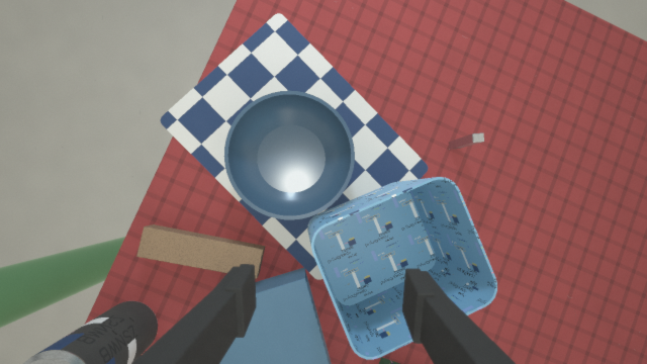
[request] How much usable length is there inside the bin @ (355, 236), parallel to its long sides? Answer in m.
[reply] 0.15
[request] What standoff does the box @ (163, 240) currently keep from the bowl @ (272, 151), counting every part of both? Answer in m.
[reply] 0.05
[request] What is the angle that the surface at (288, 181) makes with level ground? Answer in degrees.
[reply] 0
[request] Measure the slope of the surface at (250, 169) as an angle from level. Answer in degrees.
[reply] 36
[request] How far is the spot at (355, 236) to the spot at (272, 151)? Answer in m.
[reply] 0.16
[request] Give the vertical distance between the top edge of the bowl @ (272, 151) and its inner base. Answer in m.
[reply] 0.04
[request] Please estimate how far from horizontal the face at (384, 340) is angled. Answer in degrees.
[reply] 90
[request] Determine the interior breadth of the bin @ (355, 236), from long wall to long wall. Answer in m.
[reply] 0.13
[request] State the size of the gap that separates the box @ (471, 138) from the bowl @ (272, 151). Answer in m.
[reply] 0.14
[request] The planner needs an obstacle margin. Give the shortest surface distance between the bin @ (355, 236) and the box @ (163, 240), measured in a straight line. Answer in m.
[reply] 0.06
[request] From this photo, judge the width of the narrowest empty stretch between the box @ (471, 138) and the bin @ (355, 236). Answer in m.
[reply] 0.08
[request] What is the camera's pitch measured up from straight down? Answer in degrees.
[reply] 5
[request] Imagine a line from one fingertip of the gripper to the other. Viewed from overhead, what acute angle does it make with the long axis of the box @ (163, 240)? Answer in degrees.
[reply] 11
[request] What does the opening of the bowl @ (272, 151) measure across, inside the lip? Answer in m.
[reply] 0.14
